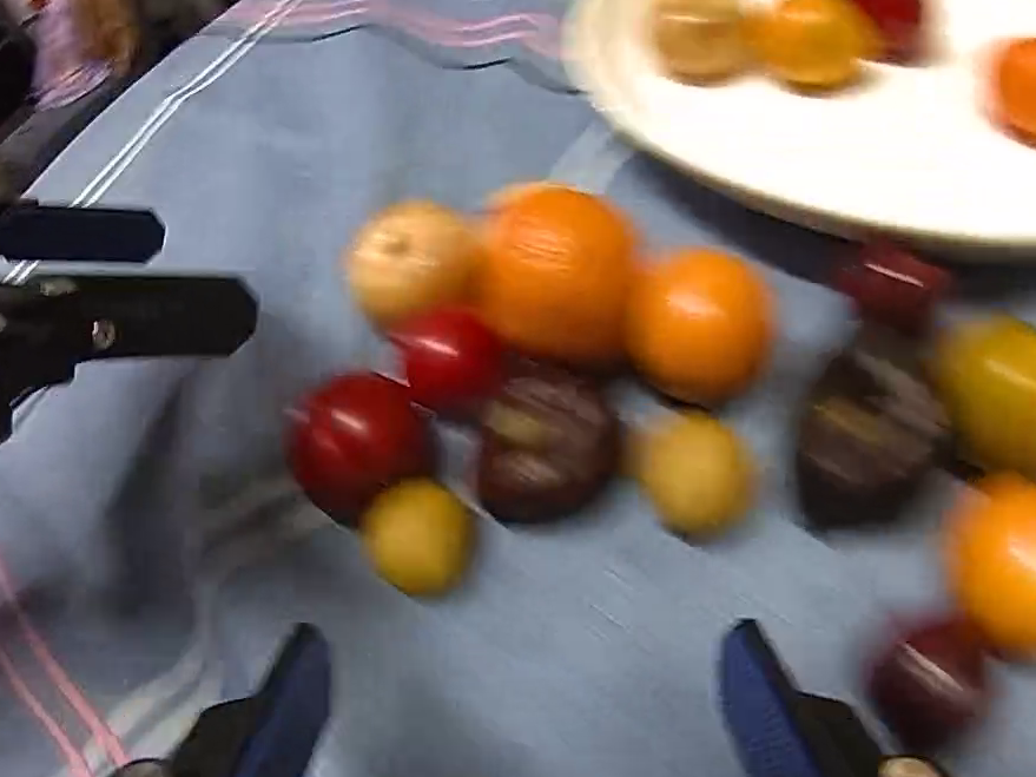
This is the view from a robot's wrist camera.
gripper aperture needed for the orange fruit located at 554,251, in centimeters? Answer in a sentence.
To fit around the orange fruit located at 554,251, the fingers should spread 3.7 centimeters.
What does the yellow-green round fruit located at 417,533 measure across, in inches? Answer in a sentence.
For the yellow-green round fruit located at 417,533, the width is 1.1 inches.
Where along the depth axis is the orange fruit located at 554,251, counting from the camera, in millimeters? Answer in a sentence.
Looking through the camera, the orange fruit located at 554,251 is about 164 millimeters away.
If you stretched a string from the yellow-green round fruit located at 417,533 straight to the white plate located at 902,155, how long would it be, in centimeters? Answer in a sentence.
The 3D distance between the yellow-green round fruit located at 417,533 and the white plate located at 902,155 comes to 19.5 centimeters.
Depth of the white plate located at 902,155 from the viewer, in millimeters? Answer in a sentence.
From where the picture was taken, the white plate located at 902,155 is about 206 millimeters away.
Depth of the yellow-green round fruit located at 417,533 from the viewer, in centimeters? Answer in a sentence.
The z-distance from the camera to the yellow-green round fruit located at 417,533 is 17.0 centimeters.
